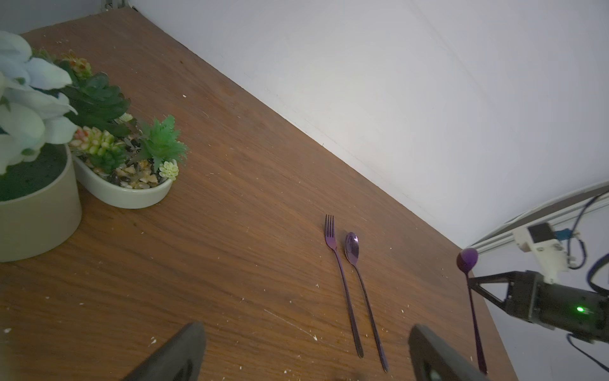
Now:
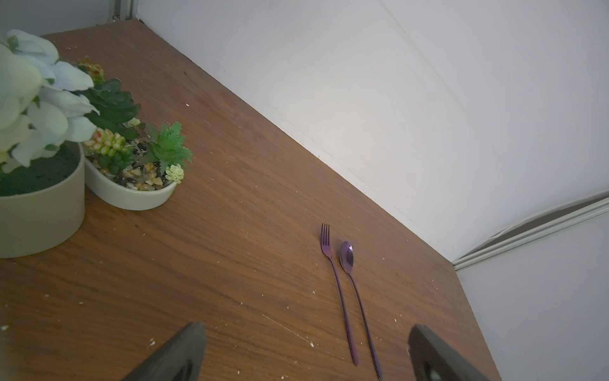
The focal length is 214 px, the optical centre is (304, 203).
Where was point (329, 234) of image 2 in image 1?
[333, 225]
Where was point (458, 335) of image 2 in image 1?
[467, 324]
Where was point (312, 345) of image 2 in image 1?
[316, 338]
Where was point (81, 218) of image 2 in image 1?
[77, 219]
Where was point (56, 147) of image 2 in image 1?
[35, 151]
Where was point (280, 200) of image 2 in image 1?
[283, 191]
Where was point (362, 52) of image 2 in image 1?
[366, 30]
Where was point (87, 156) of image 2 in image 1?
[78, 156]
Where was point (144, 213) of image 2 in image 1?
[142, 211]
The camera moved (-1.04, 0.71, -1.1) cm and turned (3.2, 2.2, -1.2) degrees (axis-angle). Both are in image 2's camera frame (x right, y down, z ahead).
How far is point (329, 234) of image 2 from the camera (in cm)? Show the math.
Match in image 1: (333, 225)
Lens distortion: small
Without the rotation = (333, 225) rotated by (-3.2, -2.2, 1.2) degrees = (324, 238)
Disparity in x = 324 - 329 = -5 px, too small to triangulate
Estimated depth: about 46.0 cm
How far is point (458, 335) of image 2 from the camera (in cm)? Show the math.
Match in image 1: (467, 324)
Lens distortion: small, but non-square pixels can throw off triangulation
Estimated depth: about 59.1 cm
